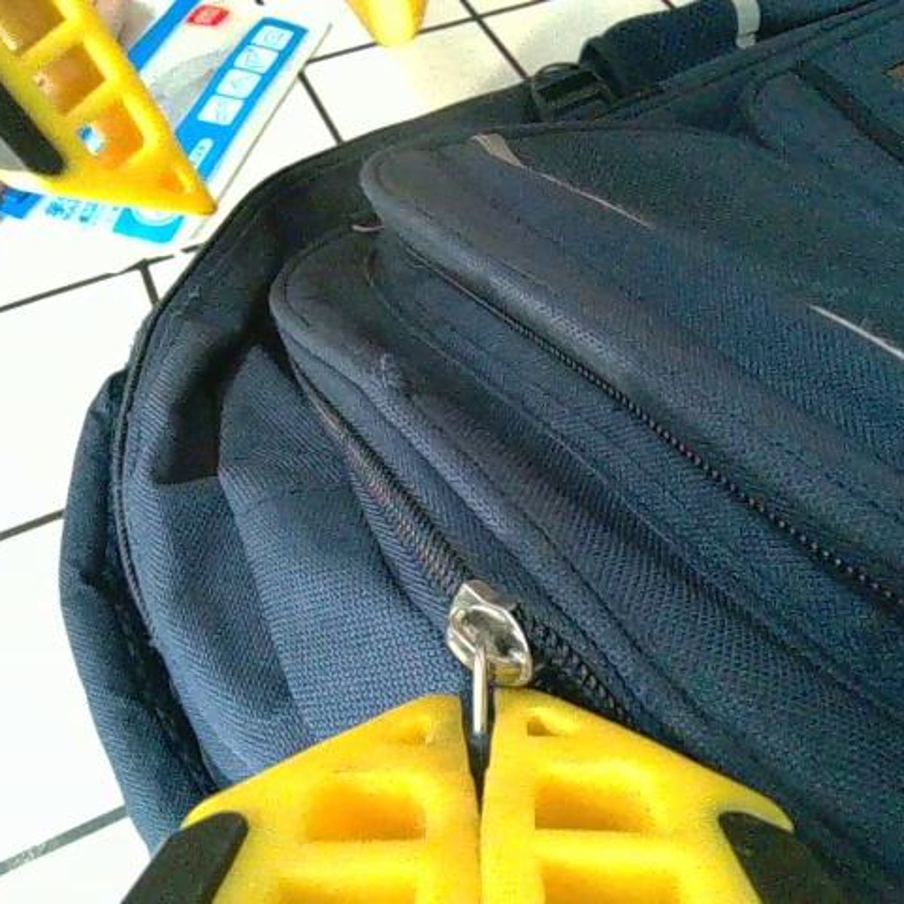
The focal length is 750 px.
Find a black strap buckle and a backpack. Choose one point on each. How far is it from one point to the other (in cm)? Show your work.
Black strap buckle: at (565, 89), depth: about 29.5 cm
Backpack: at (654, 347), depth: about 11.6 cm
Difference across the image: about 13.1 cm
Depth difference = 29.5 - 11.6 = 17.9 cm
Straight-line distance = sqrt(difference across the image^2 + depth difference^2) = sqrt(13.1^2 + 17.9^2) = 22.2 cm
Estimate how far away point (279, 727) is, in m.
0.113
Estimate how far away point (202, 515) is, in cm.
14.1
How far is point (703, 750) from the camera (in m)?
0.083
